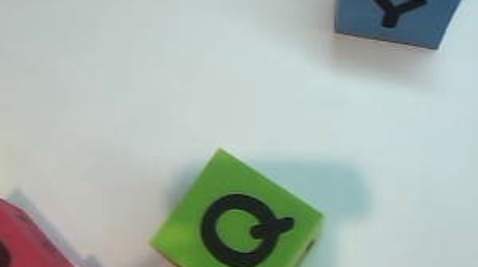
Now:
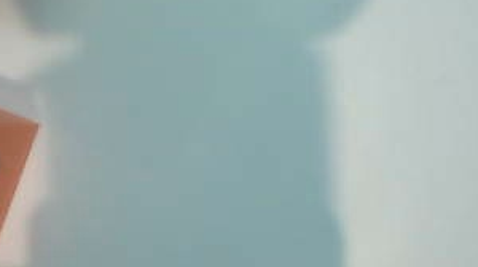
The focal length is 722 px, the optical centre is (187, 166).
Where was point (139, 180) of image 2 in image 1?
out of view
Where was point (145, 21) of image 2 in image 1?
out of view
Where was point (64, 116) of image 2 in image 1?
out of view
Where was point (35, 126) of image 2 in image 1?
out of view
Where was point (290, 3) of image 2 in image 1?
out of view
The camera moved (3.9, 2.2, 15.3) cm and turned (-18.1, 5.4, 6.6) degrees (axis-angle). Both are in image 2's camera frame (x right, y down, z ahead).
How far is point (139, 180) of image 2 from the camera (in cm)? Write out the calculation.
Same point in image 1: out of view, so can't triangulate
Estimated depth ≈ 18.1 cm
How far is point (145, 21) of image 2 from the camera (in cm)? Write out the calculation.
Same point in image 1: out of view, so can't triangulate
Estimated depth ≈ 17.9 cm
